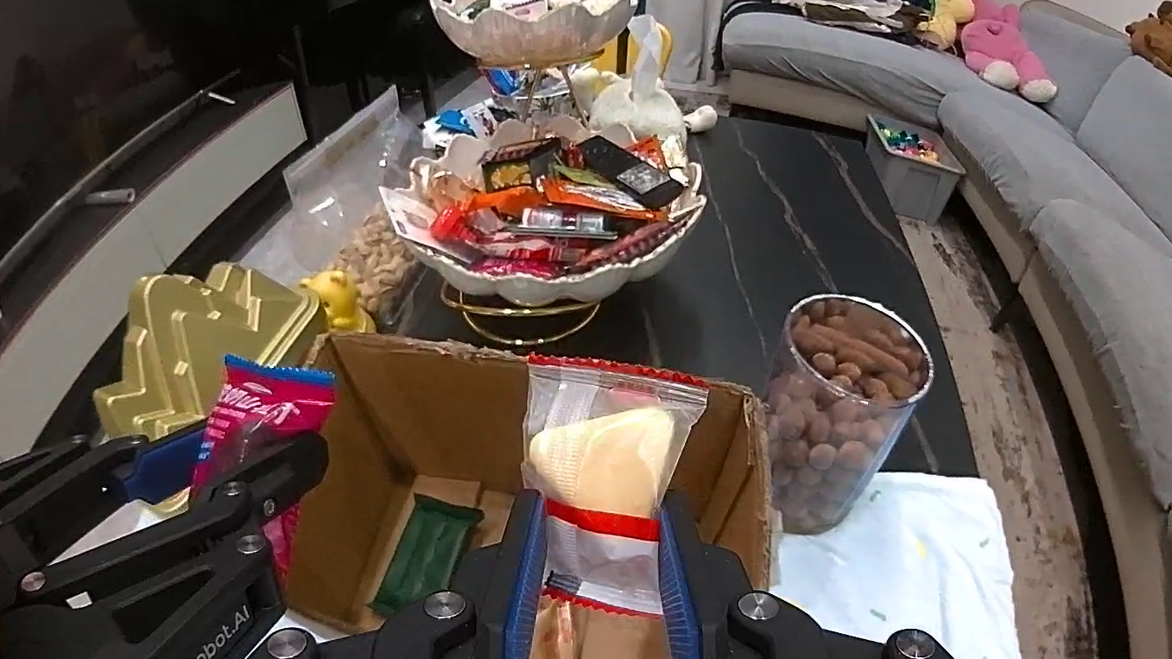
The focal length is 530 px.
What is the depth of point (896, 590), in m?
0.31
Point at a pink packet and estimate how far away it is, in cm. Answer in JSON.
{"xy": [262, 408], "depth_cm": 14.0}
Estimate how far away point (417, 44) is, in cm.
156.9
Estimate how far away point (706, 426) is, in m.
0.27
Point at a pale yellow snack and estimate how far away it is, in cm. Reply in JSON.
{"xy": [608, 462], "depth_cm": 11.8}
